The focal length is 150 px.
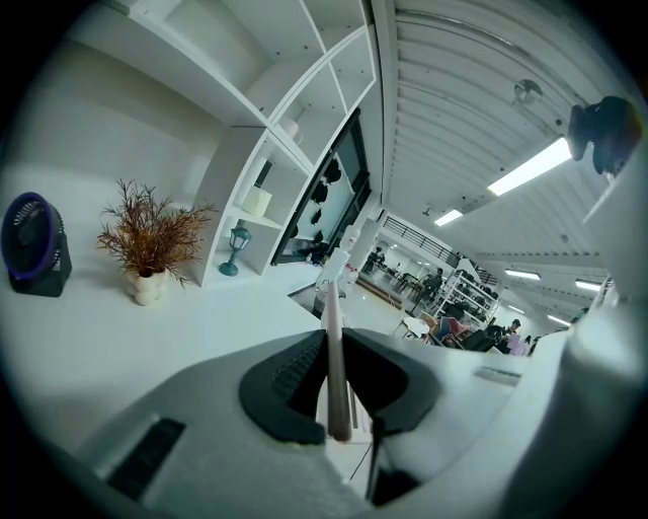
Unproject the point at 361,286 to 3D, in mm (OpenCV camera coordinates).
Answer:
(1096, 895, 4648)

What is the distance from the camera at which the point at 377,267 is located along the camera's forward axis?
14.950 feet

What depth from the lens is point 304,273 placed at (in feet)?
7.544

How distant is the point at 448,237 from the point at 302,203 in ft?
13.700

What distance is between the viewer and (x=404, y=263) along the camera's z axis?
14.289 feet

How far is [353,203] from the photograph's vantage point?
3102mm

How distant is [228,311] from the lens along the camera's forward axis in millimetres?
387

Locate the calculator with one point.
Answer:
[331, 355]

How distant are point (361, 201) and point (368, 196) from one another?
36.9 cm

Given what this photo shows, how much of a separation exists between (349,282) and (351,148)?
104.95 inches

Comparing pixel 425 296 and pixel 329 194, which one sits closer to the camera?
pixel 329 194

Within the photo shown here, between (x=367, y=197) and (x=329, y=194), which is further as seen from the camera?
(x=367, y=197)

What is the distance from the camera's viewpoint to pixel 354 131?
1761 millimetres

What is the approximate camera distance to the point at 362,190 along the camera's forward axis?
10.766 ft

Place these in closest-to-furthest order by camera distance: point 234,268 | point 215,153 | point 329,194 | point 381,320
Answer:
1. point 215,153
2. point 234,268
3. point 329,194
4. point 381,320

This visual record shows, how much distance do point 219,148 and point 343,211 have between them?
287.3 centimetres

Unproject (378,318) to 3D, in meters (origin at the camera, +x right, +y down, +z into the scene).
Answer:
(1.070, 1.277, 2.971)

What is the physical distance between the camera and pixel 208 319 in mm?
319
